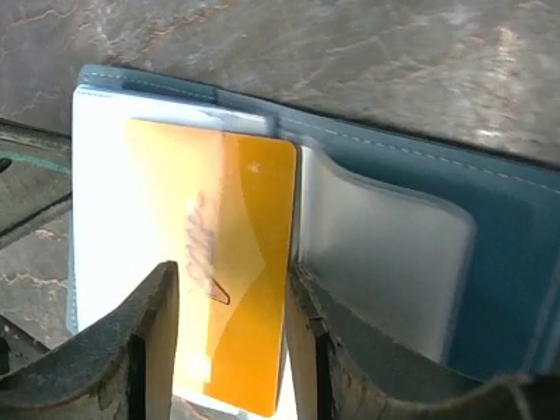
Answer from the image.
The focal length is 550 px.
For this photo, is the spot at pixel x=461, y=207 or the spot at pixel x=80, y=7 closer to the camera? The spot at pixel x=461, y=207.
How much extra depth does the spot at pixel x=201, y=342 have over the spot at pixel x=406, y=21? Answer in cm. 4.9 cm.
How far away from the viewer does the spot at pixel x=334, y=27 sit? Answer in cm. 13.4 cm.
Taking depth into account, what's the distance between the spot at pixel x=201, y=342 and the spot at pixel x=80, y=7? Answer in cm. 12.7 cm.
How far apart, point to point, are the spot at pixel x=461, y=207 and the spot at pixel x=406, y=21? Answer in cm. 4.2 cm.
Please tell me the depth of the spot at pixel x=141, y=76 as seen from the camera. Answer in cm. 18.2 cm.
